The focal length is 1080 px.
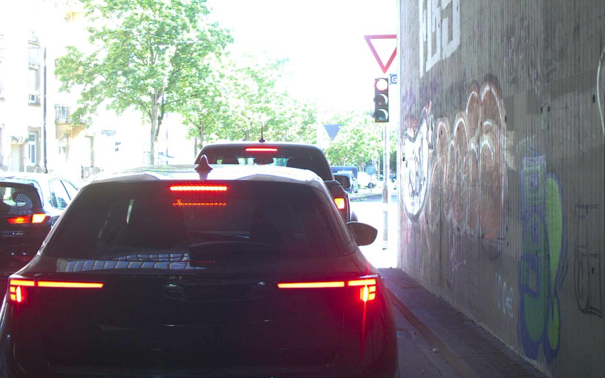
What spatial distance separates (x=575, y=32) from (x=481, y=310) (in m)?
3.82

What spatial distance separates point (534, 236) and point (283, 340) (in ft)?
13.3

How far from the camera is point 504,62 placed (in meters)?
9.04

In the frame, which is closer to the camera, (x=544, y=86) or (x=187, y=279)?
(x=187, y=279)

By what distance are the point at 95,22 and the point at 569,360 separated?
62.0 m

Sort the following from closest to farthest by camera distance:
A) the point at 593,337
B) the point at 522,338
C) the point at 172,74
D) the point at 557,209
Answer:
the point at 593,337
the point at 557,209
the point at 522,338
the point at 172,74

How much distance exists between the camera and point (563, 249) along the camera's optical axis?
717cm

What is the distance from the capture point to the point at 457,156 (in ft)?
37.5

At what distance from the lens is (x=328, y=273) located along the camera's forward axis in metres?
4.51

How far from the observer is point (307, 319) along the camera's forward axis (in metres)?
4.38

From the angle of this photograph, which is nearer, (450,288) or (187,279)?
(187,279)

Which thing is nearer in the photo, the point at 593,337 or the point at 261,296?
the point at 261,296

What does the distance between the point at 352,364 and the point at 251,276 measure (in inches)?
22.0

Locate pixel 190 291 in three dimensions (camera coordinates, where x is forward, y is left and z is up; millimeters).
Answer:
(4290, 437, -420)

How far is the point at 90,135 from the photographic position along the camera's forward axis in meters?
65.4

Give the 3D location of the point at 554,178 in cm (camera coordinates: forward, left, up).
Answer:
(731, -172, 5)

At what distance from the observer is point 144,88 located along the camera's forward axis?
53.8 metres

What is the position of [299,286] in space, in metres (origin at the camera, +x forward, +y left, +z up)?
(4.31, 0.00, -0.40)

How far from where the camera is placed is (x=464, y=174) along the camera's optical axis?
11.1 meters

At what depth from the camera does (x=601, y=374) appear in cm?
629

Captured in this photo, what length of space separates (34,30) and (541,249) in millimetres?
53776

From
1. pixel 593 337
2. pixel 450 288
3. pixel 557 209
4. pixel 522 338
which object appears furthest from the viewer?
pixel 450 288

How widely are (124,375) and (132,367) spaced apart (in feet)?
0.28
